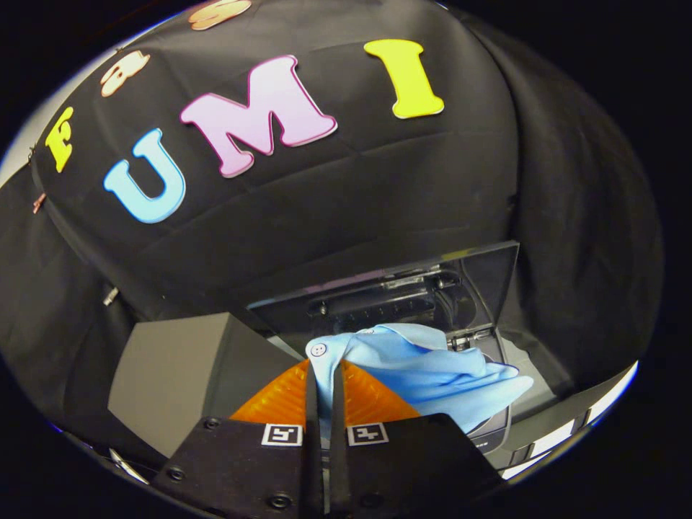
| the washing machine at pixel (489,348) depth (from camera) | 337 mm |
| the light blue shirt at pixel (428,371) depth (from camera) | 129 mm |
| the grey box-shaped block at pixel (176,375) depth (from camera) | 227 mm |
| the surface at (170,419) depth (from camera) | 163 mm |
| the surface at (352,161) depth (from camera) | 596 mm |
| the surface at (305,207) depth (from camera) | 683 mm |
